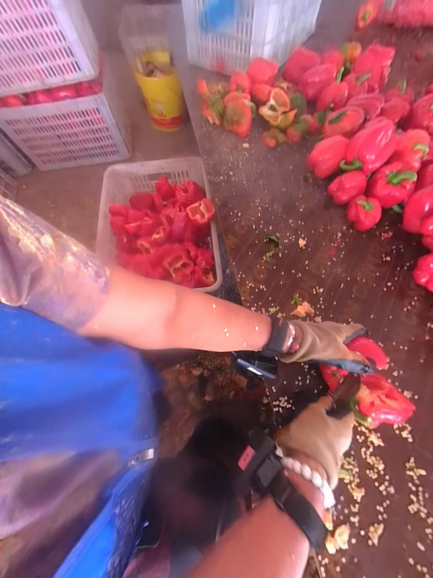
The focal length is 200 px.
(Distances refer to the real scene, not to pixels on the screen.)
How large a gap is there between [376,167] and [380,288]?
276 millimetres

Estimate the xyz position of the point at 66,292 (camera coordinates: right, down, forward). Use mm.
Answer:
(-109, 3, 144)

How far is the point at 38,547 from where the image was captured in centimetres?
10.7

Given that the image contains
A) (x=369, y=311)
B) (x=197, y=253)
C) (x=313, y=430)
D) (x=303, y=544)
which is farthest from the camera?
(x=197, y=253)

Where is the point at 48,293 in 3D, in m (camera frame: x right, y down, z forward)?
(-0.112, 0.003, 0.131)

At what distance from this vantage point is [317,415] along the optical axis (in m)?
0.271

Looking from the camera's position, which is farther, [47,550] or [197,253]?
[197,253]

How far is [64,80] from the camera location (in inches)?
29.37

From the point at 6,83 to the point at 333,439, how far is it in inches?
55.34

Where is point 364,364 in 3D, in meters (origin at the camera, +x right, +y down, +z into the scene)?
(0.221, 0.114, 0.295)

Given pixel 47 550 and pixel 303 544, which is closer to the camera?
pixel 47 550

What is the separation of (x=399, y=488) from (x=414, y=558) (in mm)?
73

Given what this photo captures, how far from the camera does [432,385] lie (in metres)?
0.353

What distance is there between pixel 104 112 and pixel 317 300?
101.1 cm

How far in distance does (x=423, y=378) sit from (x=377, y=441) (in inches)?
5.76

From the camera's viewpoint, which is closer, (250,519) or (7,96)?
(250,519)

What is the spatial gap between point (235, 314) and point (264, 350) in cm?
7.7

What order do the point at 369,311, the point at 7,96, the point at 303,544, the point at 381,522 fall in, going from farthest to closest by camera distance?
the point at 7,96, the point at 369,311, the point at 381,522, the point at 303,544

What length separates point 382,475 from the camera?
30.6 cm

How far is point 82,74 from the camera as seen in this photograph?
713 mm

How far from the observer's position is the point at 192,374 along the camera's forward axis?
28.00 inches

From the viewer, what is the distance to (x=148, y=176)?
73.4cm

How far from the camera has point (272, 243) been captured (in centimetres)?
46.5
